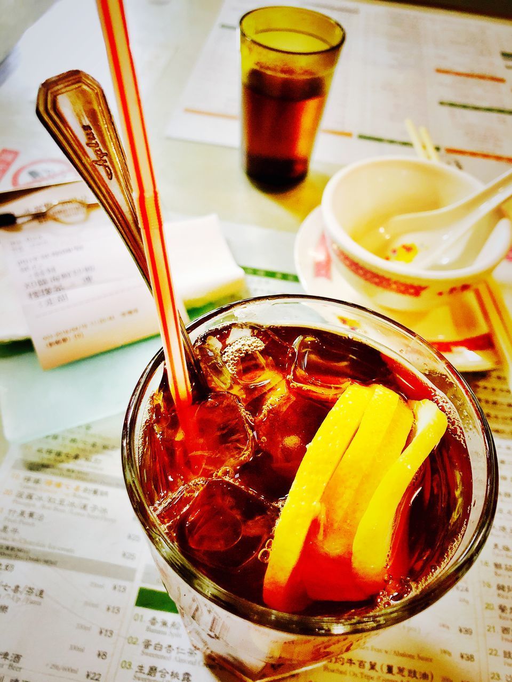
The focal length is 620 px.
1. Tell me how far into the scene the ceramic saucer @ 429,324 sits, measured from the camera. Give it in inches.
13.2 in
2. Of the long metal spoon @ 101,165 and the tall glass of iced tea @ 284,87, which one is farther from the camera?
The tall glass of iced tea
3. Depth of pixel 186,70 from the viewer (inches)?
20.2 in
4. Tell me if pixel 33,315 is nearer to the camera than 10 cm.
No
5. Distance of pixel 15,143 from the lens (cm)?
43.2 cm
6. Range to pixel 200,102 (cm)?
48.6 cm
